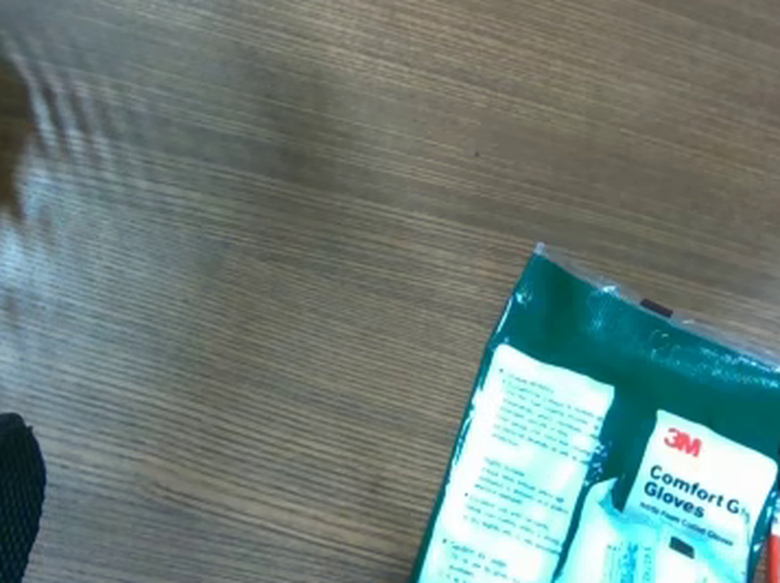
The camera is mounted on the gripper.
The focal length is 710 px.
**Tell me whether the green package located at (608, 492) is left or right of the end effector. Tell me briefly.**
Going by the photo, right.

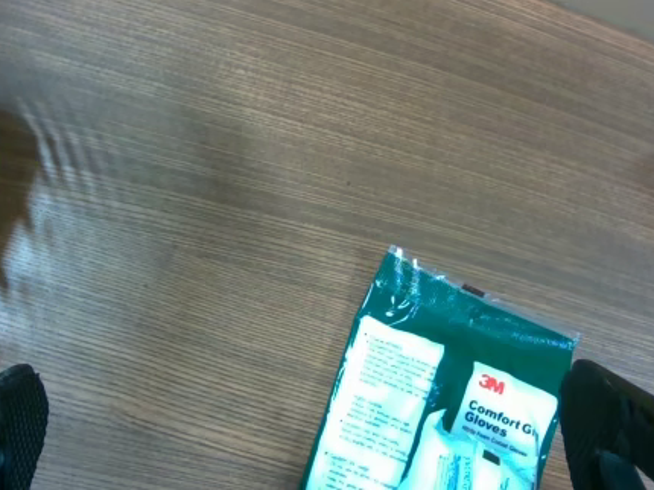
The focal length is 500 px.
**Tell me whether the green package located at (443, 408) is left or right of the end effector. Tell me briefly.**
Going by the photo, right.

